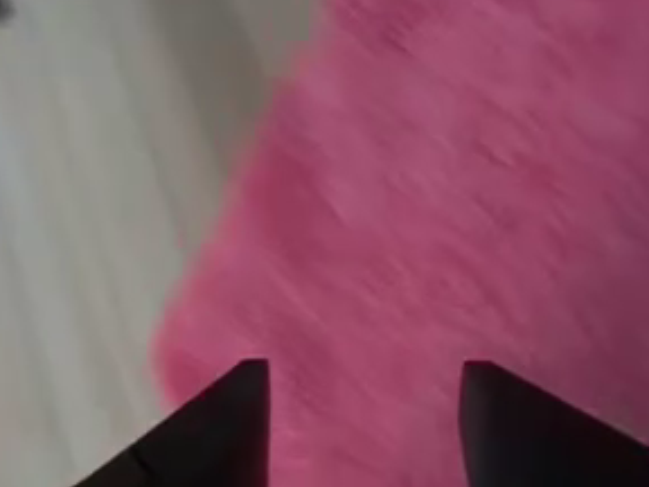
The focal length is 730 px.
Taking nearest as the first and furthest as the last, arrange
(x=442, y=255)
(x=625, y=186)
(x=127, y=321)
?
1. (x=625, y=186)
2. (x=442, y=255)
3. (x=127, y=321)

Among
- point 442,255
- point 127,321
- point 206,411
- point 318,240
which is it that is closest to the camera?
point 206,411

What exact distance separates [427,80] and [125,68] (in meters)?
0.136

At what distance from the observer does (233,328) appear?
0.555ft

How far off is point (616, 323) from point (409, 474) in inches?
1.91

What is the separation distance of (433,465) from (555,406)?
5.4 cm

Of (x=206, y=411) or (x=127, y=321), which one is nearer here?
(x=206, y=411)

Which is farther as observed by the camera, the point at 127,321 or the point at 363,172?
the point at 127,321

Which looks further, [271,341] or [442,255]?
[271,341]

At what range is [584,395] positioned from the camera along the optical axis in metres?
0.120

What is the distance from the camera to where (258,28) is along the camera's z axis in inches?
7.97

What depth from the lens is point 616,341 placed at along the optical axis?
11.7 centimetres

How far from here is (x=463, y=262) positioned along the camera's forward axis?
132mm

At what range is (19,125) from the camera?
290 millimetres

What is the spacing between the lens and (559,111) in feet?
0.392

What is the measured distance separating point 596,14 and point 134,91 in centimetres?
16.1

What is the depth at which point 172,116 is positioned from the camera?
22.6 centimetres

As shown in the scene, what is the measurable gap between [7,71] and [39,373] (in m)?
0.123

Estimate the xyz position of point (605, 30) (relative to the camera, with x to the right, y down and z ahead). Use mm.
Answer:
(44, -33, 116)

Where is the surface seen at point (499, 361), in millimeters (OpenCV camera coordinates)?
(30, 21, 126)

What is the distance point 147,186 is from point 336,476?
0.406 ft

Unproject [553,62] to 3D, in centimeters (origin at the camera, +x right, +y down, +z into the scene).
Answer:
(3.8, -3.0, 12.1)

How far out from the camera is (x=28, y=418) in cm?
27.7
